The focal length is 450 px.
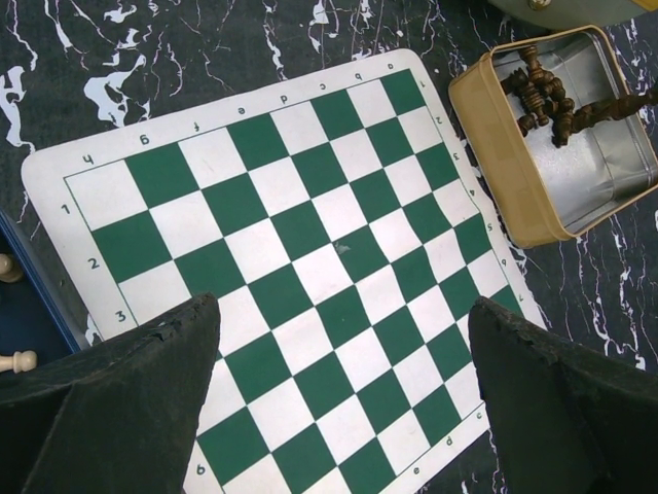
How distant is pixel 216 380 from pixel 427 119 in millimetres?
284

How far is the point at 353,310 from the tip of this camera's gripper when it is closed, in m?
0.20

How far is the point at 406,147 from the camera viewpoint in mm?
390

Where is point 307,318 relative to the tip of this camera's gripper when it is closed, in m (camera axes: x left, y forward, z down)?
(0.020, 0.180, 0.034)

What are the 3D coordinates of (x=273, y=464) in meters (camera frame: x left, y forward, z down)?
(0.037, 0.303, 0.149)

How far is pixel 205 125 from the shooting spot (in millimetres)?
324

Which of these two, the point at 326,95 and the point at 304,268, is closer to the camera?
the point at 304,268

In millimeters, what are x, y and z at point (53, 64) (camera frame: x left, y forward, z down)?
(177, 293, -118)

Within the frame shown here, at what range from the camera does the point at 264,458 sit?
302 mm

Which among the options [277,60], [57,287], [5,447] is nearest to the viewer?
[5,447]

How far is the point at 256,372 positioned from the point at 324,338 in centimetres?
5.5

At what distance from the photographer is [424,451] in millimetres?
349

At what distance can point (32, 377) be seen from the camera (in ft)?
0.27

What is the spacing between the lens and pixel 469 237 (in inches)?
15.71

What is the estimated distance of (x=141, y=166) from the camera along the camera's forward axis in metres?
0.30

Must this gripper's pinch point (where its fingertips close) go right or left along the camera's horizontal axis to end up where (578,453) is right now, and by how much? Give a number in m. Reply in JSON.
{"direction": "right", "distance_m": 0.039}

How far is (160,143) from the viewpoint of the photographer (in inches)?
12.20

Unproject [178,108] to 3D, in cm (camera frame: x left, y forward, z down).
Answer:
(10.6, 32.0, -9.8)

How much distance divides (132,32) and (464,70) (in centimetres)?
29.8

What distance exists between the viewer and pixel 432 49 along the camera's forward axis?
0.42 m

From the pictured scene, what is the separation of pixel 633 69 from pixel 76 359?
693 mm

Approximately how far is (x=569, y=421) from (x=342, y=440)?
27.1cm

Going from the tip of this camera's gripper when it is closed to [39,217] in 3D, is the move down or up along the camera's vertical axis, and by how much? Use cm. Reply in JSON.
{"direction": "up", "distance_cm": 3.7}

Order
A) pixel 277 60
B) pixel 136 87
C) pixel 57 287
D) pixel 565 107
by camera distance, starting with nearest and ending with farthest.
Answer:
pixel 57 287 < pixel 136 87 < pixel 277 60 < pixel 565 107

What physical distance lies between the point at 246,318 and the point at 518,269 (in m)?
0.26

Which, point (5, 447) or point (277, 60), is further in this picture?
point (277, 60)
